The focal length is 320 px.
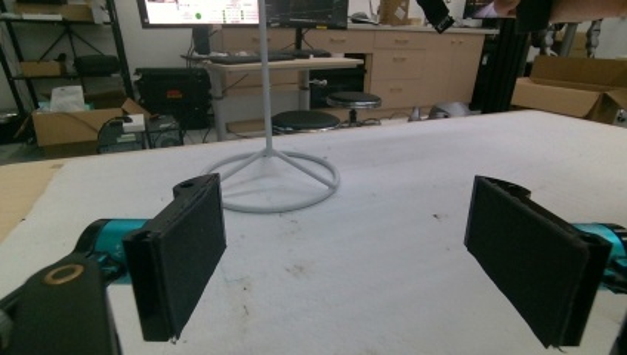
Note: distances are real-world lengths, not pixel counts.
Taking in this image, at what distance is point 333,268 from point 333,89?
223.6 centimetres

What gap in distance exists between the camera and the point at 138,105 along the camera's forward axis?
7.954 feet

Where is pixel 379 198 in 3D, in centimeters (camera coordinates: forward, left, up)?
(29.2, -6.0, -1.9)

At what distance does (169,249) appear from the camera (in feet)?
0.21

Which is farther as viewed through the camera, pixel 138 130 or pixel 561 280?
pixel 138 130

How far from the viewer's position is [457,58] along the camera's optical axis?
8.676 feet

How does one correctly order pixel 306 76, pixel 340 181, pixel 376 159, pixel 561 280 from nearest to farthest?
1. pixel 561 280
2. pixel 340 181
3. pixel 376 159
4. pixel 306 76

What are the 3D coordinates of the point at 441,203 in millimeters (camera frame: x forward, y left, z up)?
(286, -114, -23)

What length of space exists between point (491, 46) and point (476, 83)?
315 millimetres

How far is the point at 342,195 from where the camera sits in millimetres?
295

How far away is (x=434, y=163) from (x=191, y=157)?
0.28 metres

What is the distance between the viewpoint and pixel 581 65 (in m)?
1.37

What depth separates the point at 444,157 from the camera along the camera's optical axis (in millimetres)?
389

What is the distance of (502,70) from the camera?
171.1cm

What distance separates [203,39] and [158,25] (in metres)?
0.27

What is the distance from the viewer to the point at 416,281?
195 mm

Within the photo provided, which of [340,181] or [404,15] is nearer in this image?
[340,181]

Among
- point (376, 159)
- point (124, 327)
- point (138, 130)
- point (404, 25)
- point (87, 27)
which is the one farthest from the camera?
point (87, 27)

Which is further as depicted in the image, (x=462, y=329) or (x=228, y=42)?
(x=228, y=42)

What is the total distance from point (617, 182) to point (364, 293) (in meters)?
0.33

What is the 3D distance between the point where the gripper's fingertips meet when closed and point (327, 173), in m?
0.23

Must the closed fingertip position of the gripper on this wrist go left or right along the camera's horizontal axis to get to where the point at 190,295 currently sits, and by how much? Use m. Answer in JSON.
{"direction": "left", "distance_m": 0.038}

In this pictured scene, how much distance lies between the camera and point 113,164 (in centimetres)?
35.5

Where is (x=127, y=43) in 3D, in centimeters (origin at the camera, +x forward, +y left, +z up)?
(267.2, 155.9, 112.5)

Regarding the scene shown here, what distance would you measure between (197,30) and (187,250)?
74.03 inches

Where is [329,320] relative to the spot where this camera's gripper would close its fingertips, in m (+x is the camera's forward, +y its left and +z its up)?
(0.055, 0.002, -0.067)

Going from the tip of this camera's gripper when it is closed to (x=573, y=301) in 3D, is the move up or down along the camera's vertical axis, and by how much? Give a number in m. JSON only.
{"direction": "down", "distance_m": 0.017}
